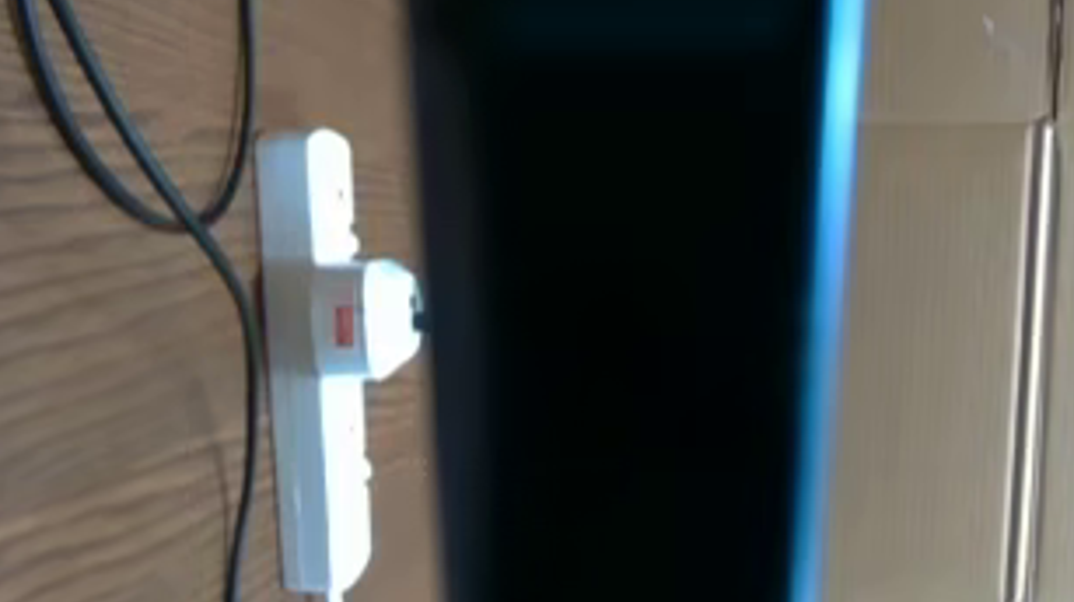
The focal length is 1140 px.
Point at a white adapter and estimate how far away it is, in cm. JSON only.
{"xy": [341, 306], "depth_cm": 47.2}
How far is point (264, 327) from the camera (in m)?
0.48
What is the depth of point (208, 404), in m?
0.44
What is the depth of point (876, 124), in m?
0.86
